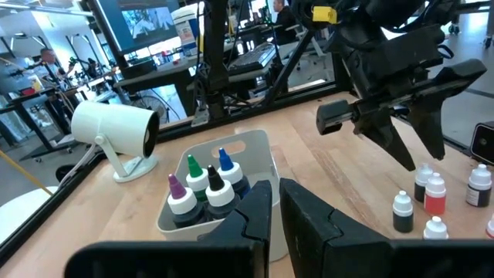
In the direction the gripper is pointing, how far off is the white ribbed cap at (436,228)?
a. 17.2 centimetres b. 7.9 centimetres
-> b. 7.9 centimetres
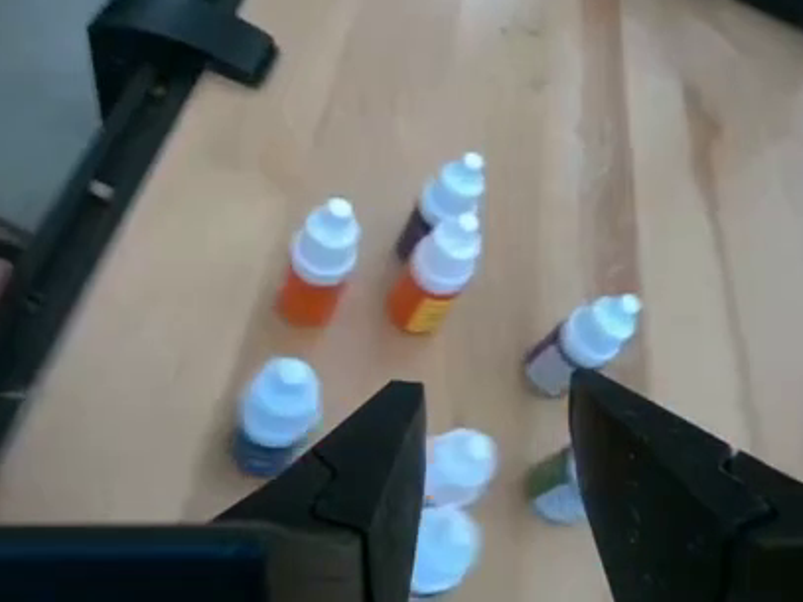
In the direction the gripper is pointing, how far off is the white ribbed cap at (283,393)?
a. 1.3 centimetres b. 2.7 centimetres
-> b. 2.7 centimetres
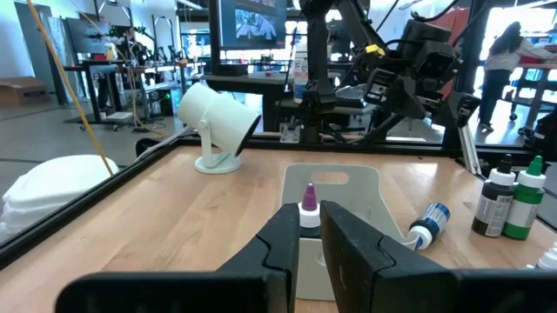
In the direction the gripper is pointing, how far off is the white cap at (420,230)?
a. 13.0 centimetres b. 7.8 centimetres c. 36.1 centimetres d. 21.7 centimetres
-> d. 21.7 centimetres
